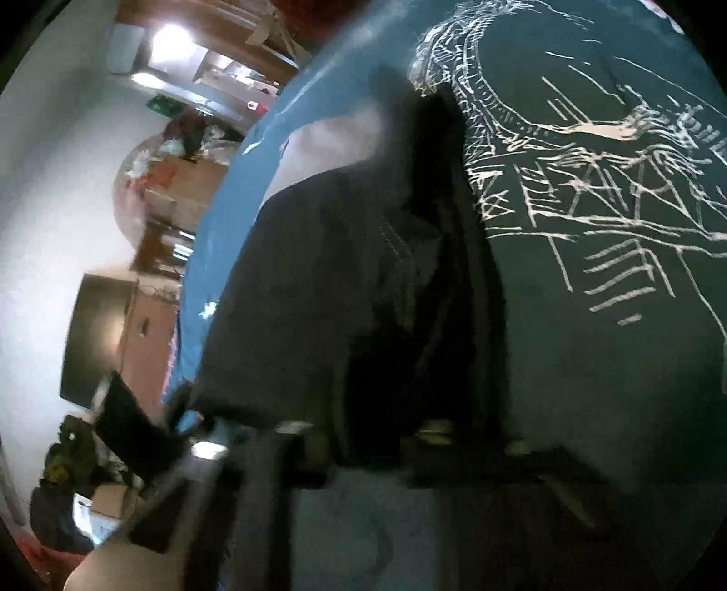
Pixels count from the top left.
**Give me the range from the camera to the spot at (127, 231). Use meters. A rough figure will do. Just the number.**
1.46

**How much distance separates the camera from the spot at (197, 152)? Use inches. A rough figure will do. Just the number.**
63

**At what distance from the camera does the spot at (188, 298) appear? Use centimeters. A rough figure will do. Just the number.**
74

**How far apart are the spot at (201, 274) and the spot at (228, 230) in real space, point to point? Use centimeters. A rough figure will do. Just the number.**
18

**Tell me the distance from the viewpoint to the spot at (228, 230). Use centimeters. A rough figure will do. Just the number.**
60

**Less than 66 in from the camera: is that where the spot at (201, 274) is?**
yep

